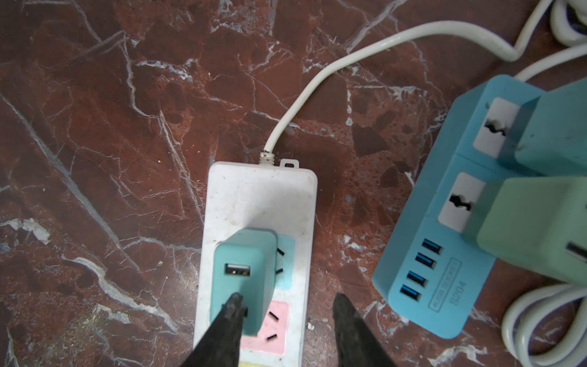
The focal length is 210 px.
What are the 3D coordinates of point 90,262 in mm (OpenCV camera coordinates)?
(-179, 67, 189)

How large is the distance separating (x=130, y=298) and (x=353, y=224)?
204 mm

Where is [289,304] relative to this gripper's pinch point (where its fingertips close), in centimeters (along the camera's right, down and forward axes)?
(0.4, 2.6, 4.7)

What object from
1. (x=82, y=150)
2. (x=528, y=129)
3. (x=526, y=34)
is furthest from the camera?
(x=82, y=150)

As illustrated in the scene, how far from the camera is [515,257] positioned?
0.325 ft

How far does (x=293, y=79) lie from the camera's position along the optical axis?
0.176 metres

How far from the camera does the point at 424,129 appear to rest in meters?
0.165

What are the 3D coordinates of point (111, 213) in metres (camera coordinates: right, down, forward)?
(-0.159, 0.025, 0.189)

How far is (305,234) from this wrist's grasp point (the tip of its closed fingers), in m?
0.053

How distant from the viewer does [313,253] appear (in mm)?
171

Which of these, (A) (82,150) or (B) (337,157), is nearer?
(B) (337,157)

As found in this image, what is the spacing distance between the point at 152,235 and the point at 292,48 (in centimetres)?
19.6

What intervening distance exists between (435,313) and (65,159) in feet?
1.067

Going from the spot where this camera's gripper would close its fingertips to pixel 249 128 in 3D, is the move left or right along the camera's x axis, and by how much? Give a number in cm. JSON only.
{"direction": "left", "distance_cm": 3.0}

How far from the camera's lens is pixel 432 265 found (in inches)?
5.35

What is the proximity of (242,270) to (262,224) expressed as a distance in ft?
0.154

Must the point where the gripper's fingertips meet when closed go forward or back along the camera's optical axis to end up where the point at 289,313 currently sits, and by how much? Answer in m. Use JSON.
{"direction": "forward", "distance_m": 0.047}

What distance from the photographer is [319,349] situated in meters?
0.168

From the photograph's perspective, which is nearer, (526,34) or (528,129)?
(528,129)

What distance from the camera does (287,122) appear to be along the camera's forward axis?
0.552ft

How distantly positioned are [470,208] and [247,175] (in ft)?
0.487

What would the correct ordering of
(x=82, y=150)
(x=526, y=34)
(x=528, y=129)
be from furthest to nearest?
(x=82, y=150) > (x=526, y=34) > (x=528, y=129)

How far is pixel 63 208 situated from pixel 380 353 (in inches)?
10.68

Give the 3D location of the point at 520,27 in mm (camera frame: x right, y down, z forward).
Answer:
(182, -114, 160)

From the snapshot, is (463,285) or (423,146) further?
(423,146)

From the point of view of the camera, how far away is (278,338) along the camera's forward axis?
0.142 metres

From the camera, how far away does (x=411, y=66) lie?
167 mm
